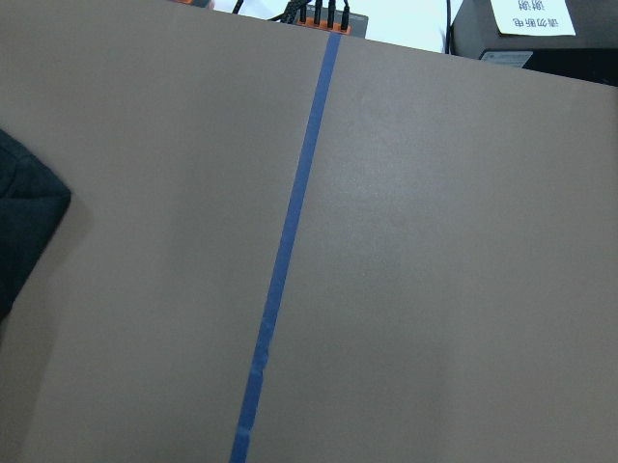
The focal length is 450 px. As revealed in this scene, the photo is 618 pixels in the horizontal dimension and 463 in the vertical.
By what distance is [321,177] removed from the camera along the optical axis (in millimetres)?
344

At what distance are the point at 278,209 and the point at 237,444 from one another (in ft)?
0.529

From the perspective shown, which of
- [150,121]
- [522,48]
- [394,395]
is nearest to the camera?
[394,395]

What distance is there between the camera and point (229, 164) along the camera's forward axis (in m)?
0.344

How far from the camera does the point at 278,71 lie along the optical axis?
37.2 centimetres

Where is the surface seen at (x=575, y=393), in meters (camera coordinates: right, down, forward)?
(0.181, 0.112, 0.305)

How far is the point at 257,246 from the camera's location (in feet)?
1.065

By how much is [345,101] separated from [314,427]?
24.8cm

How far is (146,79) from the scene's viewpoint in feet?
1.191

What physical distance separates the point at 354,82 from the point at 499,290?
201mm

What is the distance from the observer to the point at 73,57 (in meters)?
0.366

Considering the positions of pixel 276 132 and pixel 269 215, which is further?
pixel 276 132

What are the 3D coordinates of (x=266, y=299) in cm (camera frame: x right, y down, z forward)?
(-3.0, 4.9, 31.3)

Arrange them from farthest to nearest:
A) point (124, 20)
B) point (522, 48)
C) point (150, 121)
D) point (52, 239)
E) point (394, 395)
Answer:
1. point (522, 48)
2. point (124, 20)
3. point (150, 121)
4. point (52, 239)
5. point (394, 395)

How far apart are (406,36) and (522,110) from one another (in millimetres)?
200

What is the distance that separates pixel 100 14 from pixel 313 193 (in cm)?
24.3

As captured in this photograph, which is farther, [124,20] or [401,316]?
[124,20]

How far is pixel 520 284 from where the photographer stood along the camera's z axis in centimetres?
32.7

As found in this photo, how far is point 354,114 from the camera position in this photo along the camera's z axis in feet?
1.193

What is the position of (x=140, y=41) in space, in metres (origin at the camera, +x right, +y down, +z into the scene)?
(-0.142, -0.158, 0.374)

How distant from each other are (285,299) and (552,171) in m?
0.237

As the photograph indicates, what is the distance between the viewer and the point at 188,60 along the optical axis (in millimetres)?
371

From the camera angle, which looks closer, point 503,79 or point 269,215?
point 269,215
